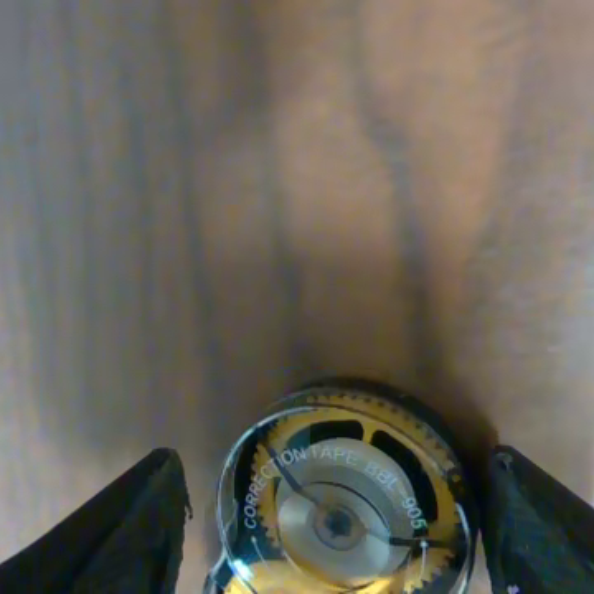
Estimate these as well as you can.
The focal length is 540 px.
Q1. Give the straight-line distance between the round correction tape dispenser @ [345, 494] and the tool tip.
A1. The fingertips are 8 mm from the round correction tape dispenser @ [345, 494].

